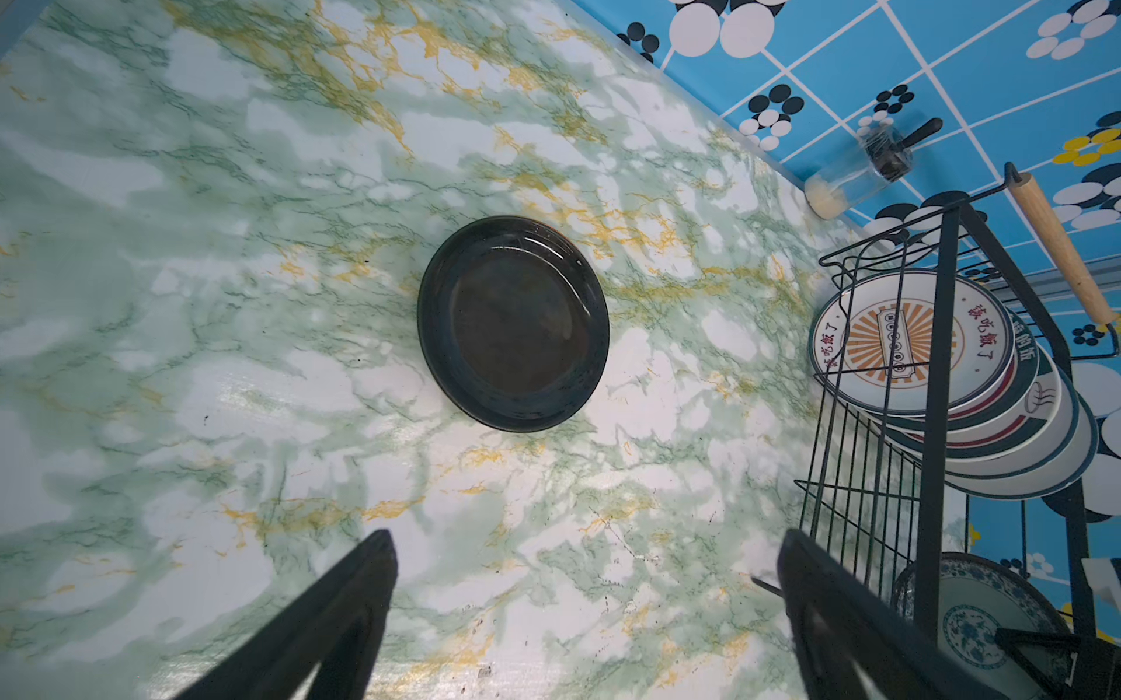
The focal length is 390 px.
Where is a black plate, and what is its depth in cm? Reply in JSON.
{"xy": [511, 307], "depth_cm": 30.5}
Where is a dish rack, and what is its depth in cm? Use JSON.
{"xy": [901, 526], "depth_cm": 53.9}
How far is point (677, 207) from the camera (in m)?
0.437
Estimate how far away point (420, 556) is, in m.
0.266
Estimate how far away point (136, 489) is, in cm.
20.9
